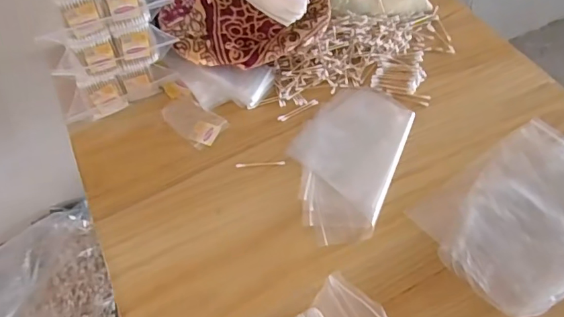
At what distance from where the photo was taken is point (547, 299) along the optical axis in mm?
587

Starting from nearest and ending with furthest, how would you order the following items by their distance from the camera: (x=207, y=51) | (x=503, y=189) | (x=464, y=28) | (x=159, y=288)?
(x=159, y=288)
(x=503, y=189)
(x=207, y=51)
(x=464, y=28)

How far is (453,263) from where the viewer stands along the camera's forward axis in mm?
624

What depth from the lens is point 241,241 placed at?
646 mm

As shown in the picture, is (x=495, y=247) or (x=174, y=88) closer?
(x=495, y=247)

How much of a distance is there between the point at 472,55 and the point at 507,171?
0.25 metres

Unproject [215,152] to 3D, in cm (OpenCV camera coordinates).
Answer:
(-10.4, -0.9, 73.8)

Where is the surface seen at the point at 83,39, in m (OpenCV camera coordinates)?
(-0.278, -0.166, 0.659)

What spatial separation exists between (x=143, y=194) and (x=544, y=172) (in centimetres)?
58.1

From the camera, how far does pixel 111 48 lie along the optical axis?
0.69 meters

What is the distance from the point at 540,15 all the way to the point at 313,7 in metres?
0.92

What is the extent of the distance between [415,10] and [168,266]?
25.01 inches

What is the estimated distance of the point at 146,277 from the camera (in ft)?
2.03

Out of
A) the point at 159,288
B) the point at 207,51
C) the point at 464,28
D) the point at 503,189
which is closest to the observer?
the point at 159,288

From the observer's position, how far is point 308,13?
0.79m

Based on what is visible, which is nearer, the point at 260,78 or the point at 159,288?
the point at 159,288

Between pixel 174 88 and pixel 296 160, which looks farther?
pixel 174 88

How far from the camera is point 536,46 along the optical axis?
1.63m

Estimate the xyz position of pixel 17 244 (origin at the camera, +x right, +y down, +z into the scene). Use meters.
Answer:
(-0.549, 0.177, 0.991)

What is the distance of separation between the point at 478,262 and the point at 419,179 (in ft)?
0.47

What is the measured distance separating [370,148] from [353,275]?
196mm

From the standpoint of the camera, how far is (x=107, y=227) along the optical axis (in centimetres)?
65.9

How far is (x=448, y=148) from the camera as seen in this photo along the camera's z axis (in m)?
0.74
